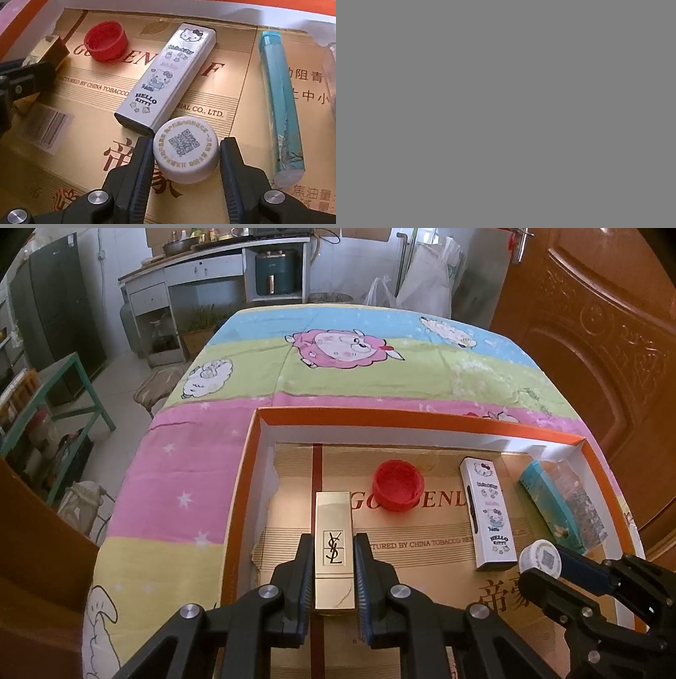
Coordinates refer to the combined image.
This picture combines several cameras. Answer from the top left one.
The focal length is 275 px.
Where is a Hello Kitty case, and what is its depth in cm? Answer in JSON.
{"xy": [168, 76], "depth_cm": 15.1}
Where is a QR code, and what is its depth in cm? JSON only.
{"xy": [185, 140], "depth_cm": 11.9}
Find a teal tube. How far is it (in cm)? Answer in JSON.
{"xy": [281, 98], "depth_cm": 12.1}
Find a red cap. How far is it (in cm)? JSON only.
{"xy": [106, 41], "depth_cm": 19.2}
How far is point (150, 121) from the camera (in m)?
0.13
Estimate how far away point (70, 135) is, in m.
0.15
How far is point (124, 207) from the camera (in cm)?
7.3
